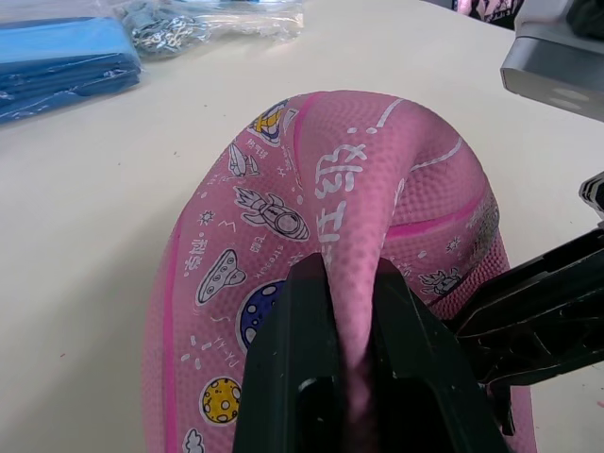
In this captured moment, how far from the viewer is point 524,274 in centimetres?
11.4

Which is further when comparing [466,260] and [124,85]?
[124,85]

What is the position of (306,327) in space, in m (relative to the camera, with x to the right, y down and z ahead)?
(0.000, 0.016, 0.061)

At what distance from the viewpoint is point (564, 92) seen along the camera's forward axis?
0.099m

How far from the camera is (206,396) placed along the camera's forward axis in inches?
4.07

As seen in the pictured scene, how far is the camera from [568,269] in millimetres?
102

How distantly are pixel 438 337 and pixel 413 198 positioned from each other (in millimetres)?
51

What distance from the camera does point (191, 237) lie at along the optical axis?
0.136 m

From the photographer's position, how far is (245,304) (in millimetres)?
113

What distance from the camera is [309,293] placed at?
67mm

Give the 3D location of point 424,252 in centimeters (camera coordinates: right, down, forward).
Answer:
(3.6, 0.6, 11.0)

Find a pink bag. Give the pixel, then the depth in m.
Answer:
[359,189], 0.071 m

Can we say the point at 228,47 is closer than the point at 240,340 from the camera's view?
No

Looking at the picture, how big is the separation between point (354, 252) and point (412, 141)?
0.037 meters

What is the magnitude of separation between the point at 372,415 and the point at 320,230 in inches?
1.31

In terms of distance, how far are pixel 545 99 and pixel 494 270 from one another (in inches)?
2.24

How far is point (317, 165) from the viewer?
8.2 cm

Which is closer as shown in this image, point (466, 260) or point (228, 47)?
point (466, 260)
